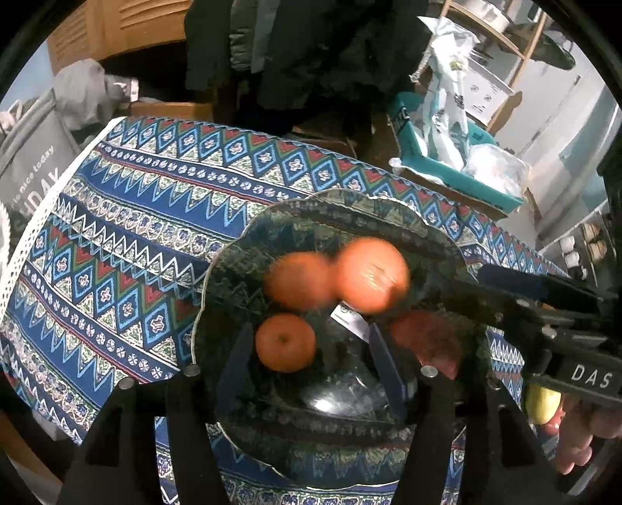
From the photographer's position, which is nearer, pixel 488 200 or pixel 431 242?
pixel 431 242

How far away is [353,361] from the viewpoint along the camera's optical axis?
0.195 m

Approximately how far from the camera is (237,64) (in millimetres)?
332

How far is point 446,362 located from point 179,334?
217 mm

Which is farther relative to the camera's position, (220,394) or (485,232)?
(485,232)

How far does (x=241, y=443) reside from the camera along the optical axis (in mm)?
140

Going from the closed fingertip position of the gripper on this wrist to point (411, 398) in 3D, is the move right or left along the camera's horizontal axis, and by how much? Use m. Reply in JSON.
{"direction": "right", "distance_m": 0.036}

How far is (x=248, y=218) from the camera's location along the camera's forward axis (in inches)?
9.20

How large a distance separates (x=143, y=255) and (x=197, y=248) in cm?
6.1

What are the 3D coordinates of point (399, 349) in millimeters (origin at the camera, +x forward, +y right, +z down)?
(91, 38, 37)

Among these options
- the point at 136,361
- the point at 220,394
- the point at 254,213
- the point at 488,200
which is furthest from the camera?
the point at 488,200

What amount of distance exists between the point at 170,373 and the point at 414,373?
186mm

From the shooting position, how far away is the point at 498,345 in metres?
0.201

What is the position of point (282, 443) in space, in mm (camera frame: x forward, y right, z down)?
(151, -22, 146)

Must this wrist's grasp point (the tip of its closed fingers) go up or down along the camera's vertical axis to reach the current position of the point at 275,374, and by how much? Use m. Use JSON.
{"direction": "down", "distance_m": 0.058}

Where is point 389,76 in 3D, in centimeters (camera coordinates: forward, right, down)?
(35.0, 16.0, -37.1)

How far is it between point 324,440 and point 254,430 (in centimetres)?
5.9

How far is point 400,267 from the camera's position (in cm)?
16.9

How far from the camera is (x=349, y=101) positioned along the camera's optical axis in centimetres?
44.0

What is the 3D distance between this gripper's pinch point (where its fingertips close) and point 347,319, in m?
0.085

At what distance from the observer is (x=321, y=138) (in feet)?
2.134

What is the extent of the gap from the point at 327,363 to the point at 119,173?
0.326 m

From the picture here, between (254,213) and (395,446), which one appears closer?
(395,446)

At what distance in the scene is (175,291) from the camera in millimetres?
194

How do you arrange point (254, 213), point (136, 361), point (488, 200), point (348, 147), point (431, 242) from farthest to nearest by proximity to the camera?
1. point (348, 147)
2. point (488, 200)
3. point (254, 213)
4. point (431, 242)
5. point (136, 361)

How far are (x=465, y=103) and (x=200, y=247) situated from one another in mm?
751

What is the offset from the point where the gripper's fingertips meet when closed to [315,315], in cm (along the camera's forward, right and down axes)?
(7.3, 0.6, 1.1)
